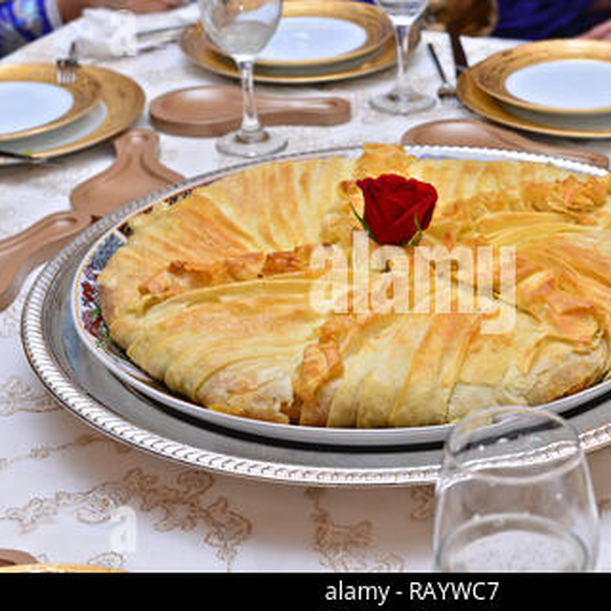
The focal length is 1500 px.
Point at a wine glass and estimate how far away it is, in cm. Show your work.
Pixel: (514, 497)
Edges: (499, 407), (529, 571)
Size in the image = √((529 − 499)² + (571 − 407)²) = 167 px
Actual size ≈ 10.5 cm
Depth = focal length × actual size ÷ size in the image = 1500 × 10.5 ÷ 167 = 94.3 cm
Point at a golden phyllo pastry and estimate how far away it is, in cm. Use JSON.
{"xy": [392, 312], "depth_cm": 115.9}
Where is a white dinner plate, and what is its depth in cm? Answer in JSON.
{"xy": [577, 84], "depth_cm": 174.4}
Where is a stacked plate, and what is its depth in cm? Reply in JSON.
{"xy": [590, 88], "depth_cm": 173.4}
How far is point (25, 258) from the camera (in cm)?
143.0
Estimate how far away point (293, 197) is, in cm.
136.3
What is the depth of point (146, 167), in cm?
160.5
